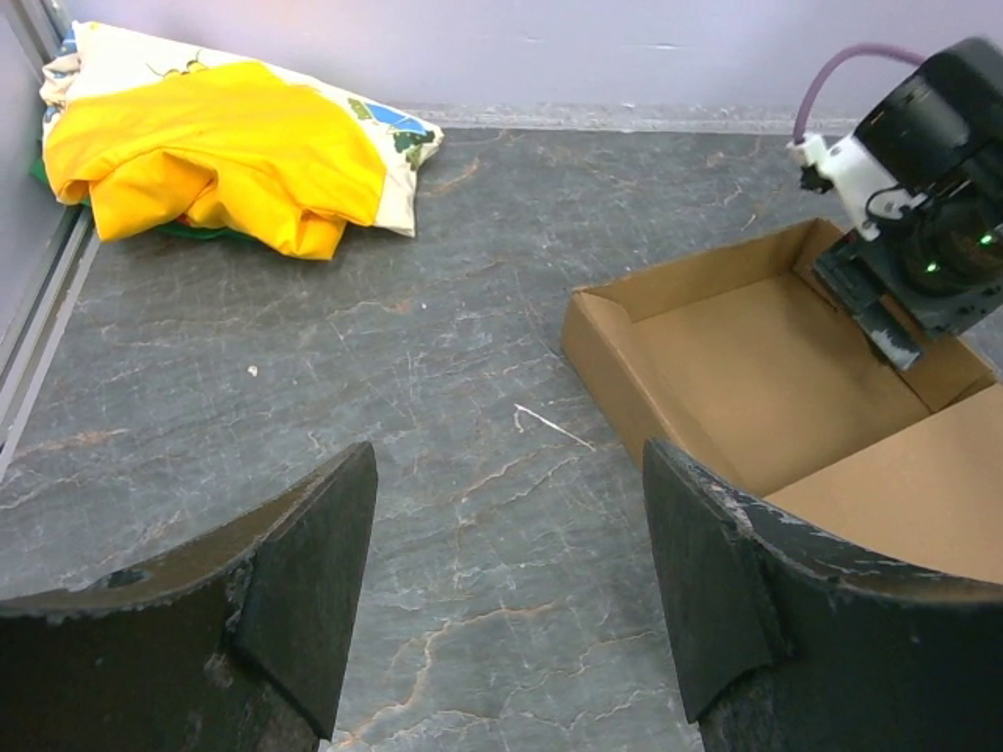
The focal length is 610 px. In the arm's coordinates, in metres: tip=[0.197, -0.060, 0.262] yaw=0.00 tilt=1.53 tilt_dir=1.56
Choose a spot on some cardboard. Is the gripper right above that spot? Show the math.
Cardboard: pixel (718, 353)
Where the gripper would land: (461, 676)
Gap right in the image ≈ 0.205 m
Gap up in the image ≈ 0.246 m
Image right, in the arm's axes = (cos(yaw), sin(yaw)) = (cos(0.00), sin(0.00)) = (1.000, 0.000)
Image up, in the arm's axes = (-sin(yaw), cos(yaw)) = (0.000, 1.000)
Move = gap right × image right + gap up × image up = 0.205 × (1.000, 0.000) + 0.246 × (0.000, 1.000) = (0.205, 0.246) m
New position = tip + move = (0.197, -0.060) + (0.205, 0.246) = (0.402, 0.186) m
Length of the move = √(0.205² + 0.246²) = 0.320 m
Lined up (within 0.02 m)? 0.320 ≥ 0.02, so no
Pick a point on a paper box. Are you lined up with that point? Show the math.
Paper box: pixel (795, 445)
Where the gripper would land: (461, 676)
Gap right in the image ≈ 0.246 m
Gap up in the image ≈ 0.159 m
Image right, in the arm's axes = (cos(yaw), sin(yaw)) = (cos(0.00), sin(0.00)) = (1.000, 0.000)
Image up, in the arm's axes = (-sin(yaw), cos(yaw)) = (0.000, 1.000)
Move = gap right × image right + gap up × image up = 0.246 × (1.000, 0.000) + 0.159 × (0.000, 1.000) = (0.246, 0.159) m
New position = tip + move = (0.197, -0.060) + (0.246, 0.159) = (0.443, 0.099) m
Length of the move = √(0.246² + 0.159²) = 0.293 m
Lined up (within 0.02 m)? 0.293 ≥ 0.02, so no
